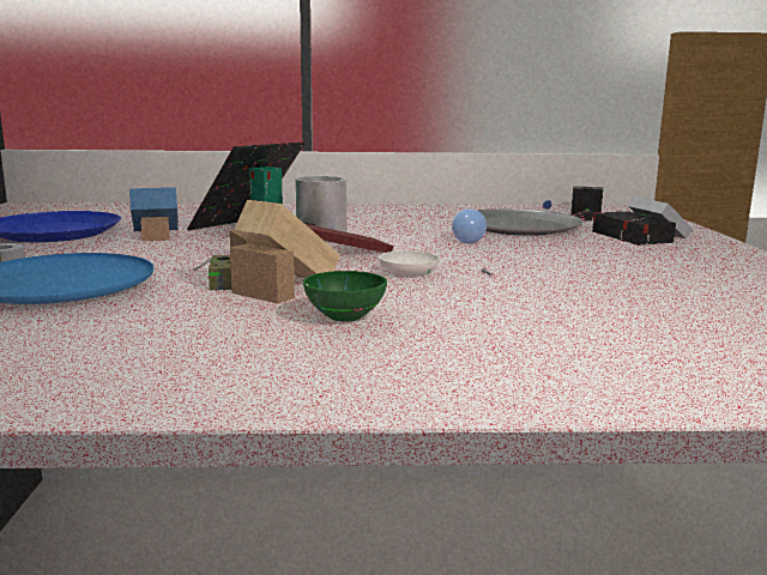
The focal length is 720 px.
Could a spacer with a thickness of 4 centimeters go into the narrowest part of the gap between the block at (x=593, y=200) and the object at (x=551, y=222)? yes
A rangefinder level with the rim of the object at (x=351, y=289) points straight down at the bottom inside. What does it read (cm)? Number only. 4
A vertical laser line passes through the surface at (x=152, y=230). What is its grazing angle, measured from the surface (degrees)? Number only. 0
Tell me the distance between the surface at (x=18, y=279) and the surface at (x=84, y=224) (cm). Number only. 40
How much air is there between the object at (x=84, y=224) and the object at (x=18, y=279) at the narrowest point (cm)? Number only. 16
